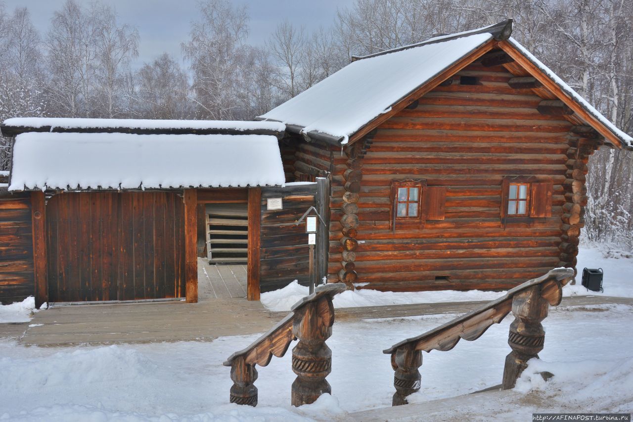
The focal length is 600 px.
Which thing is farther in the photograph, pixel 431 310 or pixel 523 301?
pixel 431 310

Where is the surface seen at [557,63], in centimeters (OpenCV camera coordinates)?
(936, -574, 2320)

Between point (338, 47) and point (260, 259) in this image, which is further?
point (338, 47)

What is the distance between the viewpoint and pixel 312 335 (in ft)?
15.0

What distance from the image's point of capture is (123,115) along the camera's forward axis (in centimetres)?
3484

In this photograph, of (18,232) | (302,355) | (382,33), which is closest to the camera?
(302,355)

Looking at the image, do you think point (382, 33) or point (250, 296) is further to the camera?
point (382, 33)

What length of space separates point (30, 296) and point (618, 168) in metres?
20.3

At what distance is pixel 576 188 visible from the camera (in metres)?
12.5

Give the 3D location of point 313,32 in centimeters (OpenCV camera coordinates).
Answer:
(-21, -1191, 3984)

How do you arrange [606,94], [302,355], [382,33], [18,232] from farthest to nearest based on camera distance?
[382,33], [606,94], [18,232], [302,355]

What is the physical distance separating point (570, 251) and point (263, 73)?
28.5 metres

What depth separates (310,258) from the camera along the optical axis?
10.8 m

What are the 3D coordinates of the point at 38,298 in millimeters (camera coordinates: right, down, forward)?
(-4758, 1497, 10219)

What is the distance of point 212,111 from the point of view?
1287 inches

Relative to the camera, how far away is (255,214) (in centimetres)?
1100

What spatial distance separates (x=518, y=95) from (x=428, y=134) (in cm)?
212

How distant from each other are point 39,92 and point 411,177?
71.4 feet

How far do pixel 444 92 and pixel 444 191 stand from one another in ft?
6.37

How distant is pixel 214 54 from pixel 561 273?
30452 millimetres

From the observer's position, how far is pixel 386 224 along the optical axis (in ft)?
38.7

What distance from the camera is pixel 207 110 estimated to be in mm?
32812

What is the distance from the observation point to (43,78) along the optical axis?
35125 millimetres
